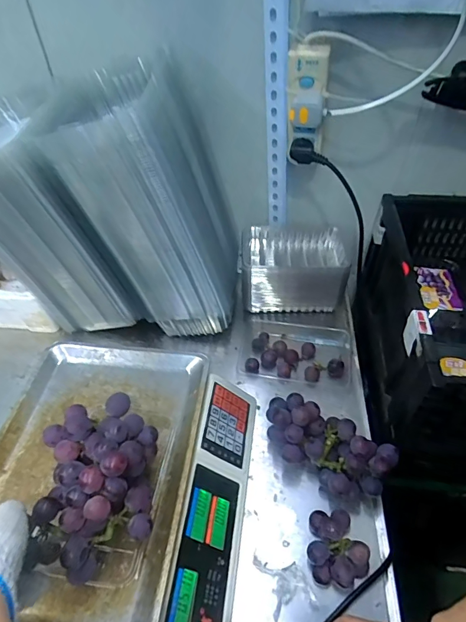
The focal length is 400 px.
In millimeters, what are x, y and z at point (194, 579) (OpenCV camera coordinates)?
(-42, 298, 440)

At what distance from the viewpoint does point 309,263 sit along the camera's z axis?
73.1 cm

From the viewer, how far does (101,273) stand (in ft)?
2.072

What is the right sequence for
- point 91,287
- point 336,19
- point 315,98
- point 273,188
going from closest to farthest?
point 336,19, point 315,98, point 91,287, point 273,188

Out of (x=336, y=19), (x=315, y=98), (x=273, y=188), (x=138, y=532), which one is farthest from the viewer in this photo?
(x=273, y=188)

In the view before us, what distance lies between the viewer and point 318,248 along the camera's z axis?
760 millimetres

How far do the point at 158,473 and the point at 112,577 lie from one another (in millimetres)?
110

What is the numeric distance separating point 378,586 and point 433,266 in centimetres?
55.5

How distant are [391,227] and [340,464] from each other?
395 mm

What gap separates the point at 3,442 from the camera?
495 millimetres

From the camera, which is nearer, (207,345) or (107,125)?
(107,125)

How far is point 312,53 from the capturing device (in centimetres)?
52.1

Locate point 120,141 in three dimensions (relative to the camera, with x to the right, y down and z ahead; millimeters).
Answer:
(-128, -193, 452)

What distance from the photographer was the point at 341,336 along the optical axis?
72.5 cm

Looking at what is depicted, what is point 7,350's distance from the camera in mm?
766

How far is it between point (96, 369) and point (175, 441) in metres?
0.172

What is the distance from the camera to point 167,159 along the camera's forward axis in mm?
495

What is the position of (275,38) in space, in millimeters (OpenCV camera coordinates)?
(58, -376, 549)

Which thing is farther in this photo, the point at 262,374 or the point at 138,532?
the point at 262,374

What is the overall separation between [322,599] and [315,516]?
90 mm

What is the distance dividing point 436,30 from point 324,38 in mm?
139

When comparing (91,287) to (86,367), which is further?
(91,287)

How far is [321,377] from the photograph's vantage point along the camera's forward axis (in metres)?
0.671
